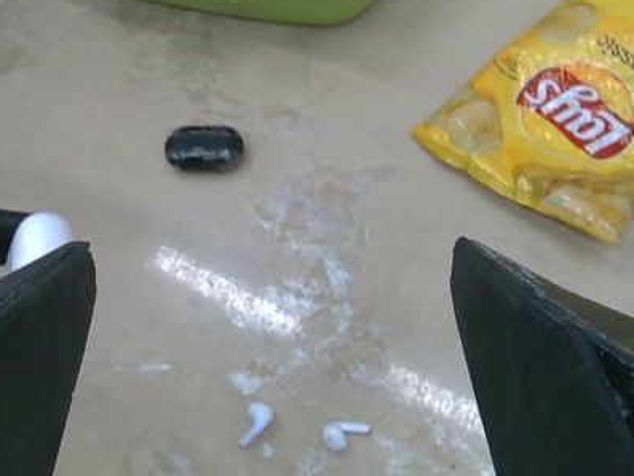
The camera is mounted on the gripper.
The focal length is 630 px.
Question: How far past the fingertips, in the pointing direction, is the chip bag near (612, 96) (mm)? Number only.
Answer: 268

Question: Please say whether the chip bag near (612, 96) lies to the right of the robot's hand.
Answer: Yes

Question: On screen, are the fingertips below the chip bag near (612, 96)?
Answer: Yes

